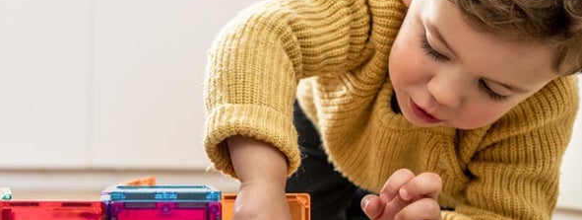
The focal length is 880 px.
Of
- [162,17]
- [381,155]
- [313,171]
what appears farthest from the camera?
[162,17]

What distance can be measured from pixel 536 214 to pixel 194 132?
78 cm

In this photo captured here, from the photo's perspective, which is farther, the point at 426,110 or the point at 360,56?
the point at 360,56

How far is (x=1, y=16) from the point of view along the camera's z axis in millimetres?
1413

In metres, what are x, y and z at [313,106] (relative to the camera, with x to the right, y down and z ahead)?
(0.03, -0.01, 1.16)

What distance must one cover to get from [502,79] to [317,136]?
1.86 ft

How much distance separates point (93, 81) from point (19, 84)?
0.12m

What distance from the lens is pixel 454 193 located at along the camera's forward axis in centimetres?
100

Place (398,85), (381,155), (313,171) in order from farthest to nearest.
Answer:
(313,171)
(381,155)
(398,85)

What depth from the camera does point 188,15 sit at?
1529mm

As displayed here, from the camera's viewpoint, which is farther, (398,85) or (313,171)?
(313,171)

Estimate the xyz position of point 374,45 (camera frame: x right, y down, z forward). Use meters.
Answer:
(0.08, -0.06, 0.91)

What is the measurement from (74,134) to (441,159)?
2.42 ft

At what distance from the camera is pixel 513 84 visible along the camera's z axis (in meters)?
0.76

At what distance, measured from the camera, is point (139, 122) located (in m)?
1.52

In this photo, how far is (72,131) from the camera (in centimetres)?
148

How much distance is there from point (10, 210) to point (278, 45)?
12.2 inches

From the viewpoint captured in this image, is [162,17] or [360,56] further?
[162,17]

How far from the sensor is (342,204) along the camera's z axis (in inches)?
50.3

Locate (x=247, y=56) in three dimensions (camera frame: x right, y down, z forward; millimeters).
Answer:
(-39, -48, 796)

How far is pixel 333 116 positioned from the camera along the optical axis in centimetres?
99

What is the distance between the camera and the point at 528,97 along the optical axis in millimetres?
878

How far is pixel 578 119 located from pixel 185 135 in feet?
2.17
